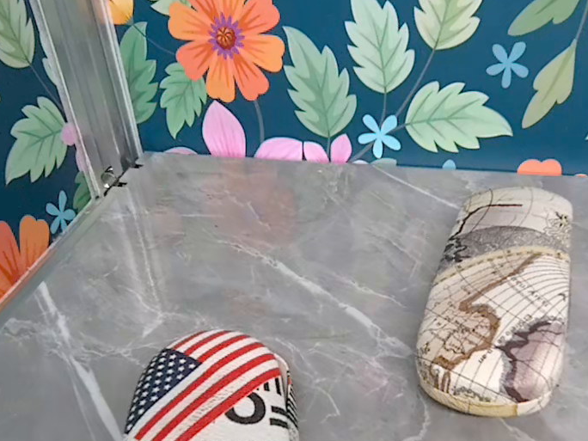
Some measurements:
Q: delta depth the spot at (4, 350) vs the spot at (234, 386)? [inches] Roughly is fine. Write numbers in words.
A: Four inches.
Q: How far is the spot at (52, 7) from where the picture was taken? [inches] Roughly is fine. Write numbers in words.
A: Eighteen inches.
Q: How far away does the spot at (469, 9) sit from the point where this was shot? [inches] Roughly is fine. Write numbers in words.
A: Sixteen inches.
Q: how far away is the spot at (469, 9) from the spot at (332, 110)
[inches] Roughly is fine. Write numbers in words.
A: Five inches.
